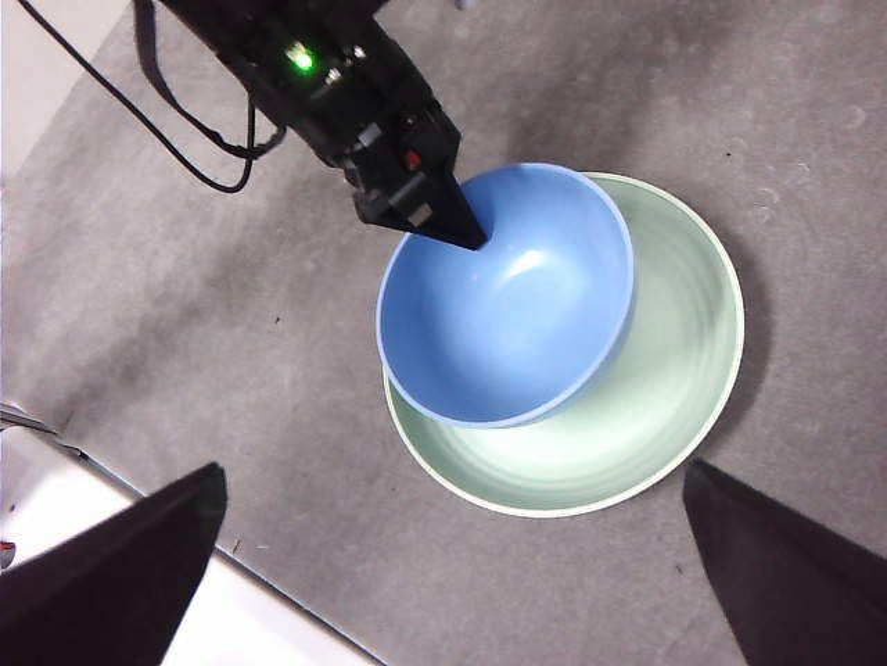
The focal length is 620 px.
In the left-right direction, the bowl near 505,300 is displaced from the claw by 2.9 centimetres right.
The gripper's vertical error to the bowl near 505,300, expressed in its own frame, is 4.1 centimetres down.
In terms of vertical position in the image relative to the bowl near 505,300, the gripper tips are further down.
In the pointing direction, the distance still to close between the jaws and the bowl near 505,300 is 23.6 centimetres.
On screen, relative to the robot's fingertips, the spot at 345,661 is lower.
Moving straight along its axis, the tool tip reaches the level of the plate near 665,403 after 17.8 centimetres.
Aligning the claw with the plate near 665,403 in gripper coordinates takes 10.6 centimetres right and 7.7 centimetres down.
